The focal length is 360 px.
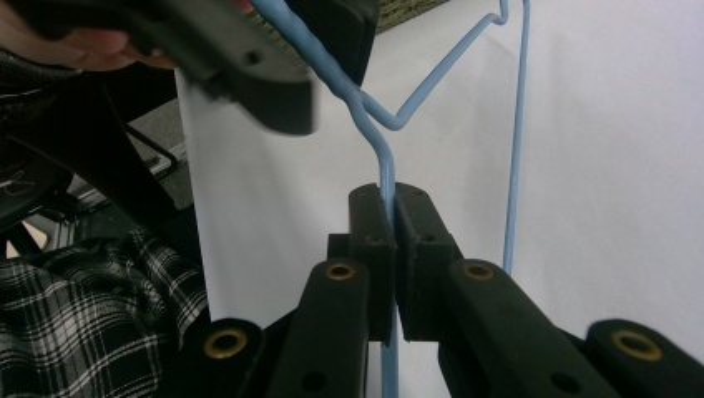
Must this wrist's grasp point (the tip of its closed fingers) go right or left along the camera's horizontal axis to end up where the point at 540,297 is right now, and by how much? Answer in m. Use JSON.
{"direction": "right", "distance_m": 0.091}

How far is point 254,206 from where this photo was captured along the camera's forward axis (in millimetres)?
268

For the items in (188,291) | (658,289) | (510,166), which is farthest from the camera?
(188,291)

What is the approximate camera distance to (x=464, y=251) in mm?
212

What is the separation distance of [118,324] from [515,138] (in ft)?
1.011

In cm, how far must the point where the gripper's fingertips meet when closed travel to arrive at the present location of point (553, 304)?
13.0

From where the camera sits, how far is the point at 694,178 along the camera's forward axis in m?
0.197

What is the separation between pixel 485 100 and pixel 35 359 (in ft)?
1.189

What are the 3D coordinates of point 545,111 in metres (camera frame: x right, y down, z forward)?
(0.131, -0.059, 0.242)

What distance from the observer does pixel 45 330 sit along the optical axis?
0.260 m

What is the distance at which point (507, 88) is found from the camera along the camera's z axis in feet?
0.853

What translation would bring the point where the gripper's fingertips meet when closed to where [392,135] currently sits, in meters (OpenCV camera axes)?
(0.022, -0.053, 0.154)

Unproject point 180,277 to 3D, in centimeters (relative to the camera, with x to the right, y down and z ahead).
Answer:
(-14.2, 6.6, 29.9)

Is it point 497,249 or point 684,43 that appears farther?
point 684,43

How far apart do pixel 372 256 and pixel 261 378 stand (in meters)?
0.034

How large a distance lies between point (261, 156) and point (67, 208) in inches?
50.92

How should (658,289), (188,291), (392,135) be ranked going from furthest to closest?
(188,291) > (392,135) > (658,289)

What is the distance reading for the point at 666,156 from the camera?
20.7 cm

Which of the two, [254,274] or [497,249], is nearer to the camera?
[497,249]

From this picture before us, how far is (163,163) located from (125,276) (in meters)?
0.968

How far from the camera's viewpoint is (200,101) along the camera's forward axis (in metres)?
0.344

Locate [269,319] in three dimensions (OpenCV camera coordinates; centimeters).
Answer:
(-5.1, 7.5, 22.3)

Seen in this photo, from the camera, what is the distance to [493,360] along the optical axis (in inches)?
2.11

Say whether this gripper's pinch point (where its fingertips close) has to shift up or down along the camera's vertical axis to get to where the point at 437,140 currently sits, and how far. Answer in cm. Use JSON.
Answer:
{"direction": "up", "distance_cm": 4.8}

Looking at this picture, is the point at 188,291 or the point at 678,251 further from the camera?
the point at 188,291

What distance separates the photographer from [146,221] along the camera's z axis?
0.499 metres

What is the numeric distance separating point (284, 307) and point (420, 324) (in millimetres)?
161
